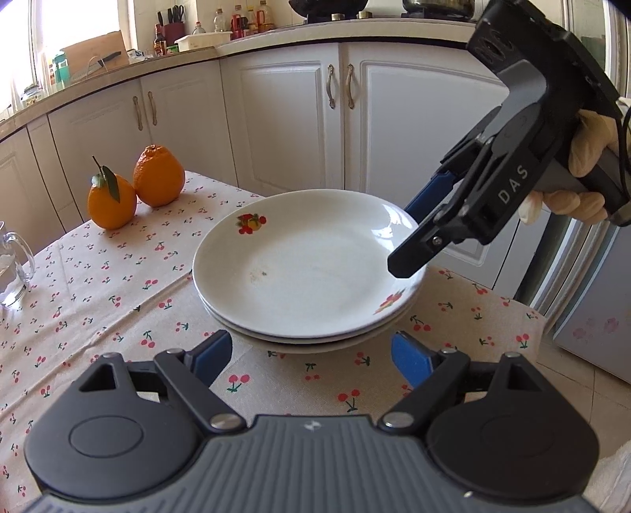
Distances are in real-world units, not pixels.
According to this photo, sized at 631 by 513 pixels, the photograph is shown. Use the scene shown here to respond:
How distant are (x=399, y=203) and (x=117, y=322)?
84.5cm

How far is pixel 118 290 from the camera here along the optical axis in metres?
0.256

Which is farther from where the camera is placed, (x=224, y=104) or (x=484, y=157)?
(x=224, y=104)

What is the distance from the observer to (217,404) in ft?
0.214

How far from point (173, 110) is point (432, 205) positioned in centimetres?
115.0

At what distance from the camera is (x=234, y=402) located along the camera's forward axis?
17.0cm

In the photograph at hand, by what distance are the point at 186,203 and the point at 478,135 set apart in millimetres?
377

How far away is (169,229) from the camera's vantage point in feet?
1.128

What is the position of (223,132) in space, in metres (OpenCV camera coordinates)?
(-0.411, -0.605, 1.208)

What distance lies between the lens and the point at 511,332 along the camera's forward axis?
194 mm

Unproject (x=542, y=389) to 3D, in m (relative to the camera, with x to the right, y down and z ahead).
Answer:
(0.068, 0.037, 0.061)

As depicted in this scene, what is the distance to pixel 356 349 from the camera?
199mm

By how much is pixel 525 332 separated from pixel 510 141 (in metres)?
0.161

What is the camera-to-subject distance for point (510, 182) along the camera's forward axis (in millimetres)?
106

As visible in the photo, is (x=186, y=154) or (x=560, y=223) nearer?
(x=560, y=223)

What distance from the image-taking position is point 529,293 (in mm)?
736

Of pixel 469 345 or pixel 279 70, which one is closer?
pixel 469 345
